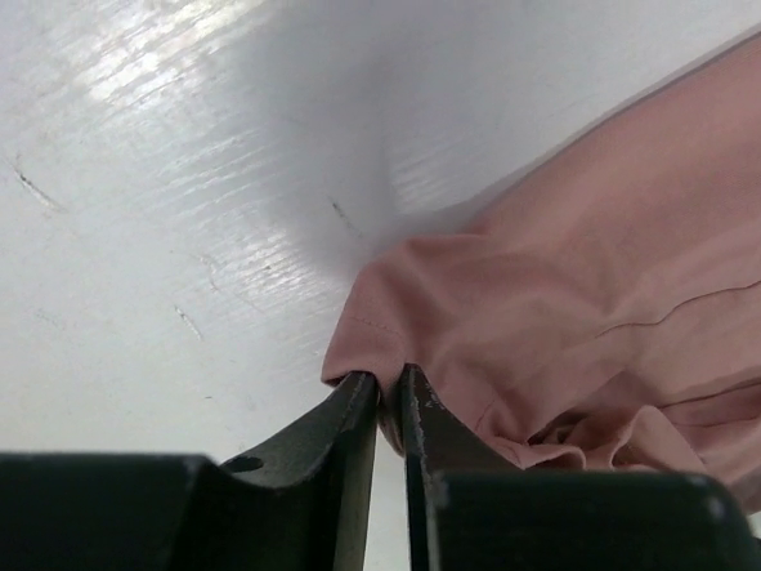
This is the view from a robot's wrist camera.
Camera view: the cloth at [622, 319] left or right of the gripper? right
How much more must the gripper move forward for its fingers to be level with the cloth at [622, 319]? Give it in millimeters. 38 millimeters
